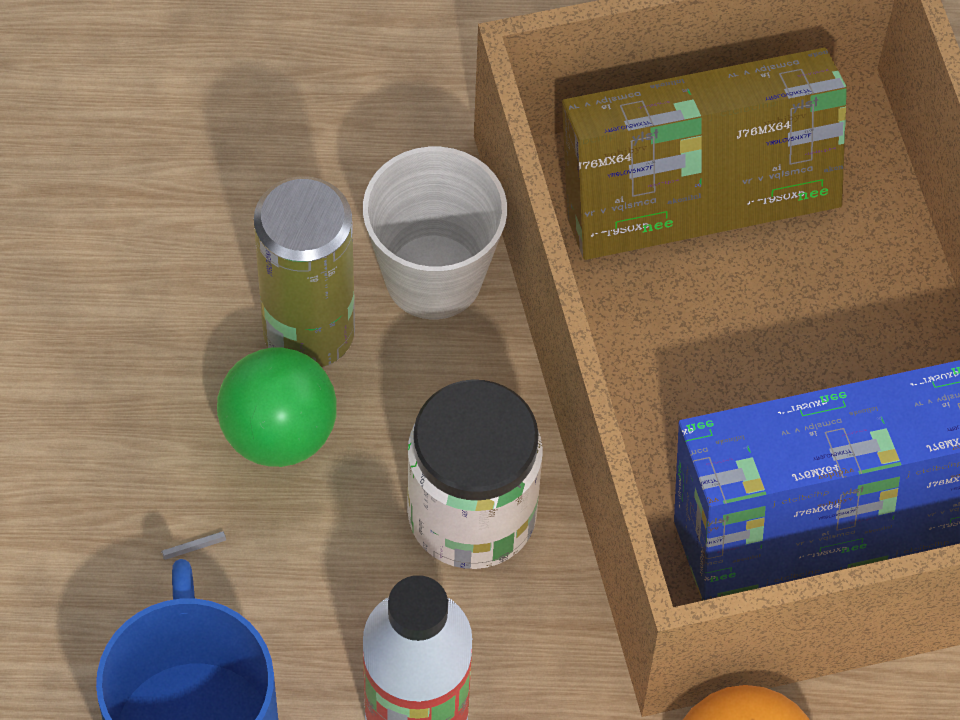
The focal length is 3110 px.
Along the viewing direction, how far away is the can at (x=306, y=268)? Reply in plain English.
The depth is 1.67 meters.
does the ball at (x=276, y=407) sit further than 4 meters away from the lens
No
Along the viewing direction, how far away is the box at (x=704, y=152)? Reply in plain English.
That's 1.77 meters.
